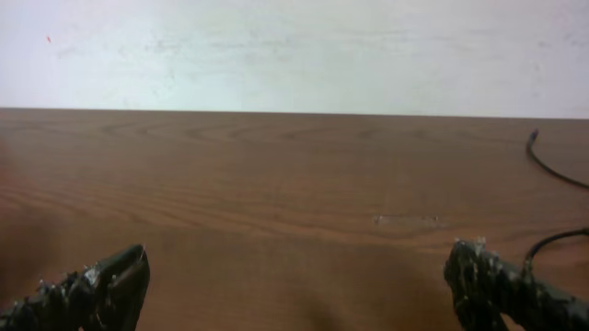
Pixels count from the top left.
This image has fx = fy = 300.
Based on this photo, what's the distance between point [513, 211] and point [24, 199], in metres? Round it. Just the number.
=> 0.65
Of point [513, 211] and point [24, 199], which has the smaller depth?
=> point [513, 211]
Estimate how far from the lens point [348, 76] is. I need it in metres. Round it. Just the number.
=> 0.56
Which sits in front relative to the camera, point [13, 80] or point [413, 74]?
=> point [413, 74]
